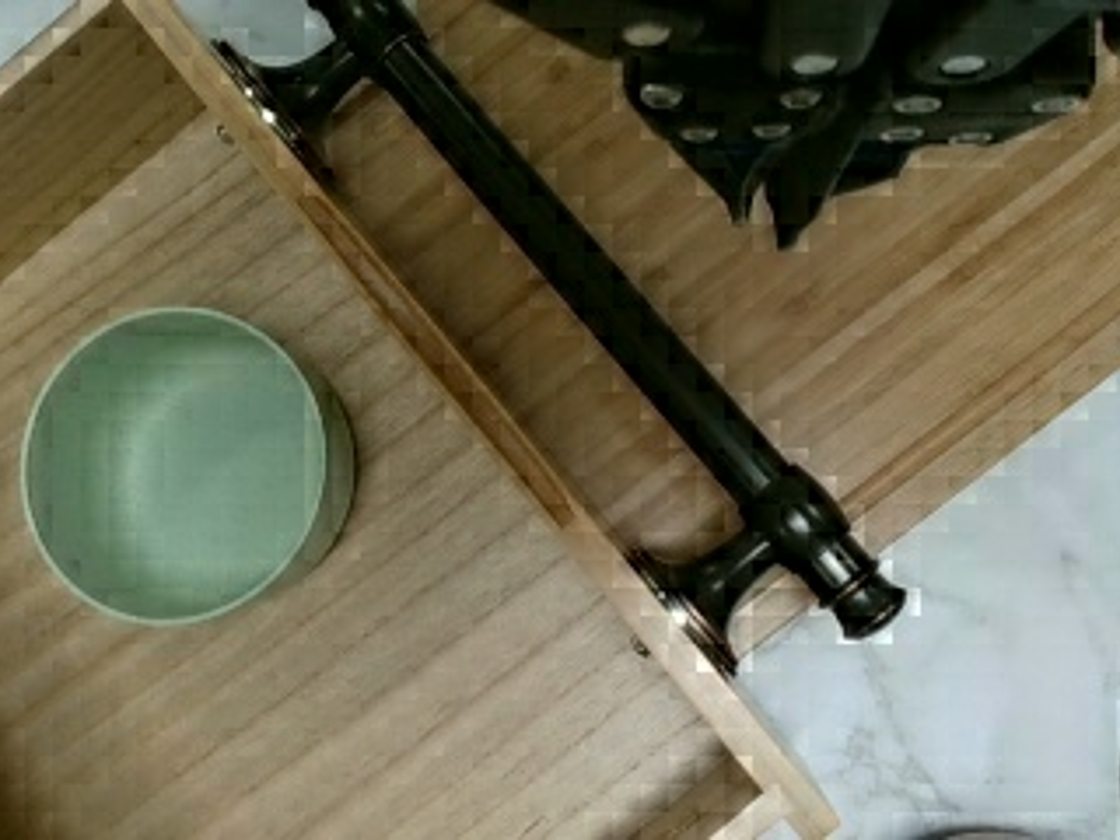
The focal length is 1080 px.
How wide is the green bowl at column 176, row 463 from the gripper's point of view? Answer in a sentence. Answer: A grasp on the green bowl at column 176, row 463 requires a jaw opening of about 11.2 centimeters.
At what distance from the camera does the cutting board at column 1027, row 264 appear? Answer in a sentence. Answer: The camera is separated from the cutting board at column 1027, row 264 by 42.1 centimeters.
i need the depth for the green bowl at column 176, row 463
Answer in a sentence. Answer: The green bowl at column 176, row 463 has a depth from the camera of 41.8 centimeters.
